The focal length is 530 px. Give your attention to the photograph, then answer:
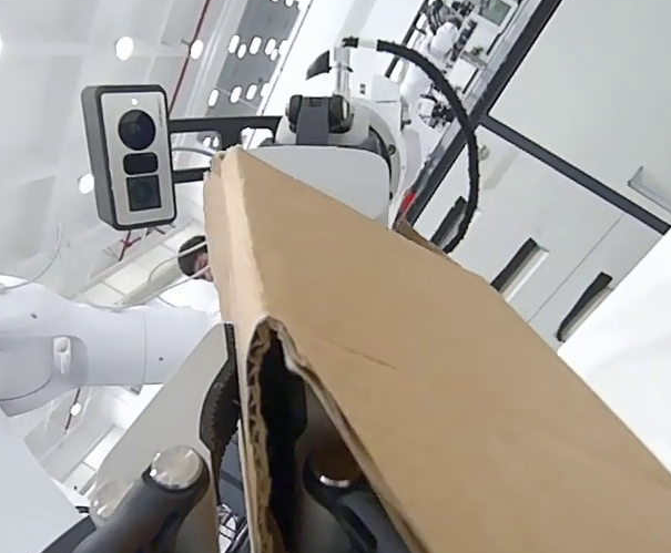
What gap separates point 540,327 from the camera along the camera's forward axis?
39.54 inches

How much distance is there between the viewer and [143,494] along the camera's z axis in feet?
0.253

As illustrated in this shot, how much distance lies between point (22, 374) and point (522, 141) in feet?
2.542

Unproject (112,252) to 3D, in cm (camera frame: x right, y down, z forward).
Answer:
(-297.7, -30.8, 681.1)

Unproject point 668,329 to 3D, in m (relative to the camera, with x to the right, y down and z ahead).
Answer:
(0.295, 0.048, 0.495)

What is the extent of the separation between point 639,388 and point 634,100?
0.529 metres

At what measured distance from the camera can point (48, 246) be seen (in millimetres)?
5862

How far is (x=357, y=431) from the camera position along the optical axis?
3.30 inches

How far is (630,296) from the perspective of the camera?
1.921 ft

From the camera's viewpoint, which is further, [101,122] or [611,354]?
[611,354]

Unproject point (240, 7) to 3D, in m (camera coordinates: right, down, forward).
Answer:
(-1.188, -3.161, 6.547)

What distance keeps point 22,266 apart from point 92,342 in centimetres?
602.8

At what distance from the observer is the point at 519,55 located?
0.841 meters

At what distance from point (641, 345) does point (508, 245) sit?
1.473 feet

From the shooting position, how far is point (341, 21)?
6467 mm

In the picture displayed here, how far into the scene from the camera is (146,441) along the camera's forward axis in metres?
0.091

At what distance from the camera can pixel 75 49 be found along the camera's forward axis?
522.6 centimetres

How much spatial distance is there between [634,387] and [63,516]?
48.6 cm

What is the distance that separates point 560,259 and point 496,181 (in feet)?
0.583
